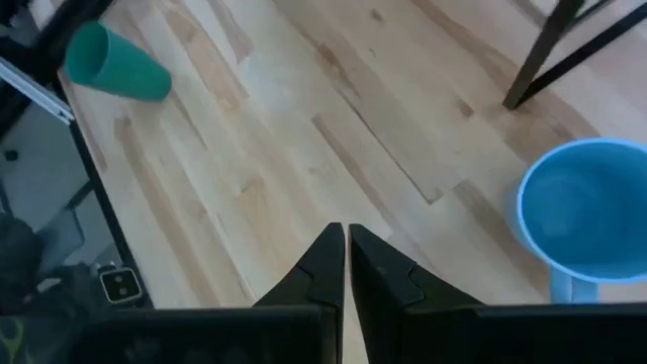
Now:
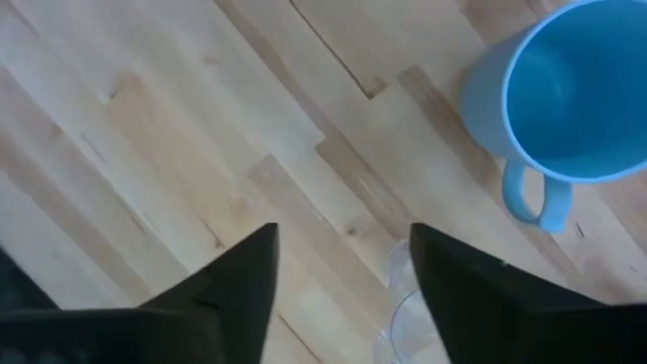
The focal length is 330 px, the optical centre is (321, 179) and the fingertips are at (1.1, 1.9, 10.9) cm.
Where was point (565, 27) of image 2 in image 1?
[569, 161]
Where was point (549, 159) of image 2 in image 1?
[577, 261]
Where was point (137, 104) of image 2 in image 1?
[258, 196]
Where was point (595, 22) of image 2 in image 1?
[595, 158]
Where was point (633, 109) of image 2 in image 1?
out of view
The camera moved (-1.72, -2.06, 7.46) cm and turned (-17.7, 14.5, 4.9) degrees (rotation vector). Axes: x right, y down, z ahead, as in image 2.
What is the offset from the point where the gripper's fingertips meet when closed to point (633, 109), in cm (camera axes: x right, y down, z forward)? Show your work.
Same point in image 1: out of view, so can't triangulate
Depth ≈ 17.7 cm
Right of the camera ≈ 17.0 cm
Down from the camera ≈ -3.8 cm
From the fingertips = (right, down, depth) − fingertips = (17.0, -3.8, 17.7) − (1.1, 1.9, 10.9) = (15.9, -5.7, 6.8) cm
Is that point where the fingertips would close? no
